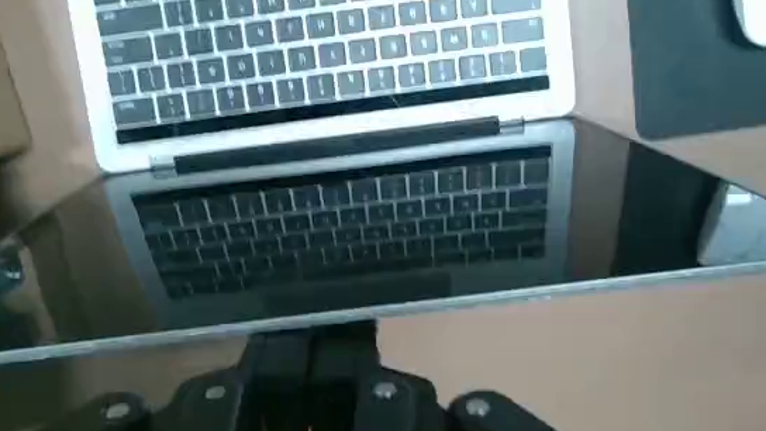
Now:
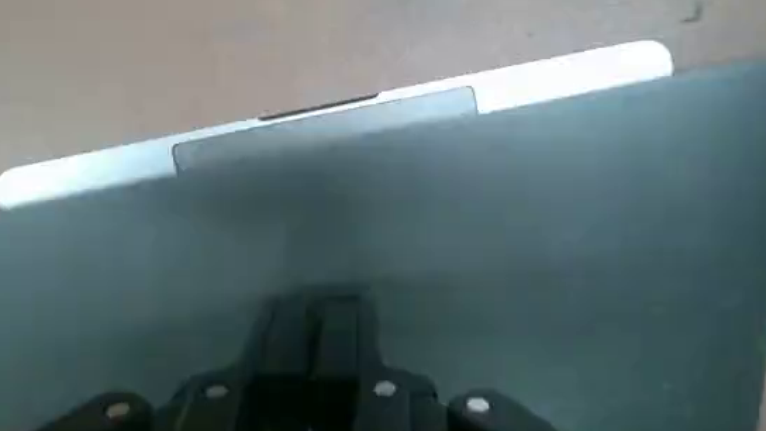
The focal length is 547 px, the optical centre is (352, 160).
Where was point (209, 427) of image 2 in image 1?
on the gripper
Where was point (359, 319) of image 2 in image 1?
on the gripper
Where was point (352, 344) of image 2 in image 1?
on the gripper
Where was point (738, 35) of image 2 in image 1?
out of view
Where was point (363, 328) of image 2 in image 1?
on the gripper
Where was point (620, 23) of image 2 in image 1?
out of view
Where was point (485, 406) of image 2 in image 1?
on the gripper
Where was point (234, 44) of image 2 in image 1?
out of view
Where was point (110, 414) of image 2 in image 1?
on the gripper
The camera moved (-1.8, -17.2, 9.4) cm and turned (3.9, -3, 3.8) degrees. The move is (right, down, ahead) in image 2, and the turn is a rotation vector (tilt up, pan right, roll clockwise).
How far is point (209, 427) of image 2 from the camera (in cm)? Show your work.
Match in image 1: it moves with the camera, so can't triangulate
Depth by eye ≈ 8.9 cm
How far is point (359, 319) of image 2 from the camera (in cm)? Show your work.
Match in image 1: it moves with the camera, so can't triangulate
Depth by eye ≈ 13.4 cm
